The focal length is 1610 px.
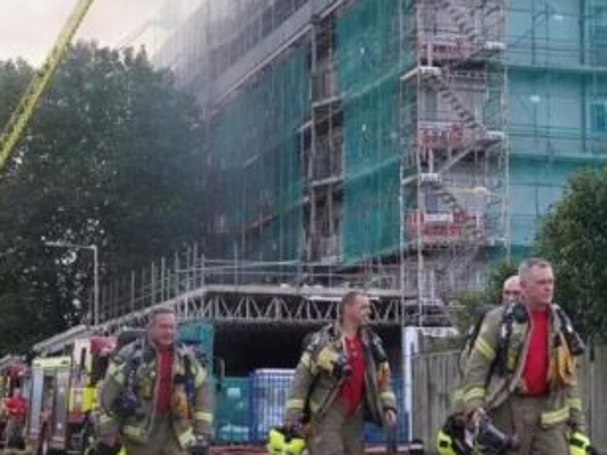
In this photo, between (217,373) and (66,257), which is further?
(66,257)

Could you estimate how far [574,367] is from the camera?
392 inches

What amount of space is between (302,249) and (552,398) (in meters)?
52.6

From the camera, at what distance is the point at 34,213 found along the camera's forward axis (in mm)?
67267

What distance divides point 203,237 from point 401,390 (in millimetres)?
30728

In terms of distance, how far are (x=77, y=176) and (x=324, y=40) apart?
12.2 meters

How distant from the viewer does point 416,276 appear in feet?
168

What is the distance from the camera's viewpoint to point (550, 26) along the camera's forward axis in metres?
54.7

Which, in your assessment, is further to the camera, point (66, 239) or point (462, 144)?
point (66, 239)

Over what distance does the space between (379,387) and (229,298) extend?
4000 centimetres

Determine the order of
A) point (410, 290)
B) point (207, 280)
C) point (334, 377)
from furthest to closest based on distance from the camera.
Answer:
1. point (207, 280)
2. point (410, 290)
3. point (334, 377)

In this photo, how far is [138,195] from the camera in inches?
2682

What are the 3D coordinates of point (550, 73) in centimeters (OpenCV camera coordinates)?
(833, -518, 5384)

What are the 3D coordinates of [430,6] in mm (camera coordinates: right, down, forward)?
(4193, -7294, 52937)

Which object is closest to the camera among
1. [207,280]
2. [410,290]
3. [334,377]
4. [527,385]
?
[527,385]

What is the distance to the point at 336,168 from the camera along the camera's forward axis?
60739 mm

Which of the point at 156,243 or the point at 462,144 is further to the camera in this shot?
the point at 156,243

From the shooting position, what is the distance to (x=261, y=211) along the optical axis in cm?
6786

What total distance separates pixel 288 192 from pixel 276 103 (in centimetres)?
447

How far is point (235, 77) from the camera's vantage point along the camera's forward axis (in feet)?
243

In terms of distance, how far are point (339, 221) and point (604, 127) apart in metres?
11.0

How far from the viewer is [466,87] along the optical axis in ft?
175

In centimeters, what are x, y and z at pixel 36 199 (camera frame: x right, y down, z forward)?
(-1102, -115, 6737)
